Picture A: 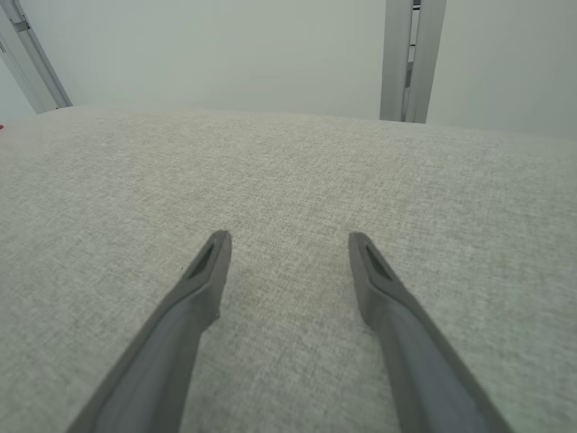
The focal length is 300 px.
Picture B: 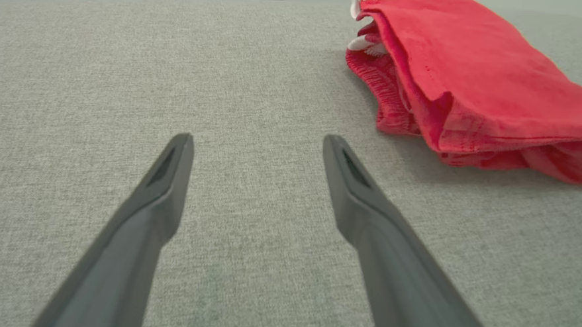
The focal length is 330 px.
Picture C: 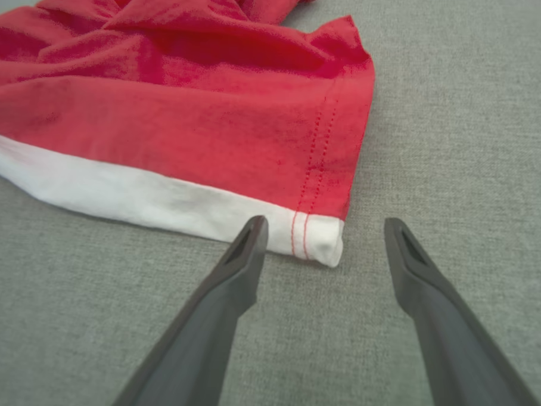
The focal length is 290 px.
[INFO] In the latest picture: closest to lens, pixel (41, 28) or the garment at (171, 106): The garment at (171, 106).
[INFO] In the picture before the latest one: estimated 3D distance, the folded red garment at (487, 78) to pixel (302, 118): 0.109m.
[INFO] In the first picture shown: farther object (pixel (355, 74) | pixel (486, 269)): Pixel (355, 74).
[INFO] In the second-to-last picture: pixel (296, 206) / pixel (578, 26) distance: 0.557m.
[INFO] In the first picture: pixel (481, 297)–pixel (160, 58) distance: 0.746m.
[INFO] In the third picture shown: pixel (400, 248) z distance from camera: 0.084m.
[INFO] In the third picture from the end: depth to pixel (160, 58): 0.639m.
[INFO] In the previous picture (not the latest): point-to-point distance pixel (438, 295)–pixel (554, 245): 0.174m.
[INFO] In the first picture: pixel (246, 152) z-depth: 0.192m.
